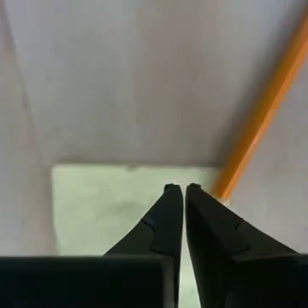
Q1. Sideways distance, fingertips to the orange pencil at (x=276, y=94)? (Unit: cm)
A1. right by 3.6 centimeters

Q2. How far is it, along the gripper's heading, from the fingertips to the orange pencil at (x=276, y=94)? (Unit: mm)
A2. 20 millimeters

